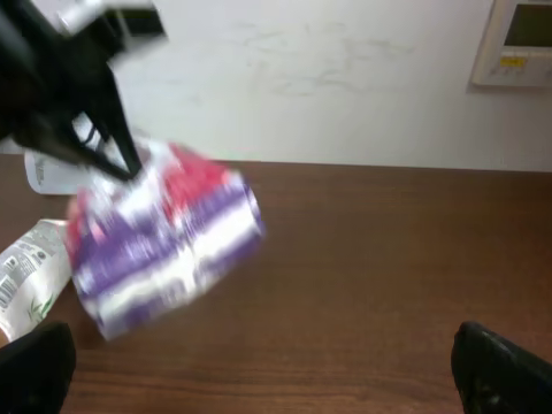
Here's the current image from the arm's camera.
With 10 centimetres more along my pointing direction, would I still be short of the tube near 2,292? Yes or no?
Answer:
Yes
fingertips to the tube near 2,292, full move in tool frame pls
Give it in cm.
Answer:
It's 18.5 centimetres left, 9.7 centimetres down and 14.3 centimetres forward in the gripper's frame.
